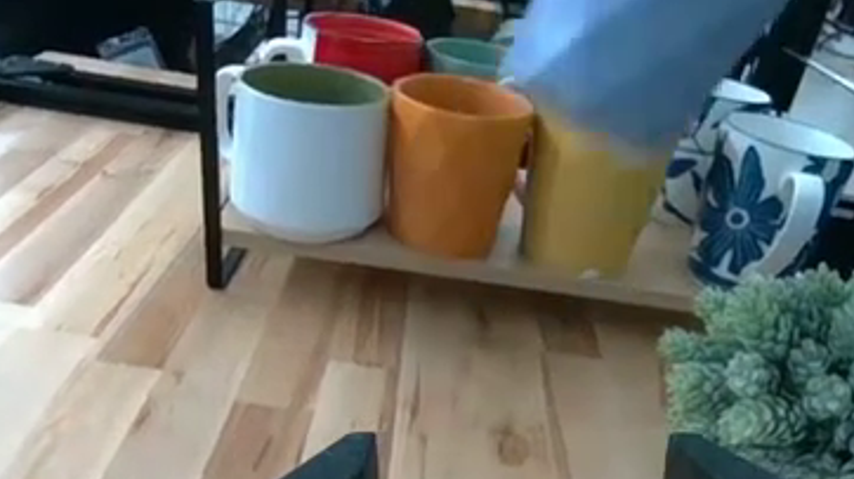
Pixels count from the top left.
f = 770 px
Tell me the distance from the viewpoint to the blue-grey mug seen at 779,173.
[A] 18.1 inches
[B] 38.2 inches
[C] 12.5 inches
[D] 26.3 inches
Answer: A
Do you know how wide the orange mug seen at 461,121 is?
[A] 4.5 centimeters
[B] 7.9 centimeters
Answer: B
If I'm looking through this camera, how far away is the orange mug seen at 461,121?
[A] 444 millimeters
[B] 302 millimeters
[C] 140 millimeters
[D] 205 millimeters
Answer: A
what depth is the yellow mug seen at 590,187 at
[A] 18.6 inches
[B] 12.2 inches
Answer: A
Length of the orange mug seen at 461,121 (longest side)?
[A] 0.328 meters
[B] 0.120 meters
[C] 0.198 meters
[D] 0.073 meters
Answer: B
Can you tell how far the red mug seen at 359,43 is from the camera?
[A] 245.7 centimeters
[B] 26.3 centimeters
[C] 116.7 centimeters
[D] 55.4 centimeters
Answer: D
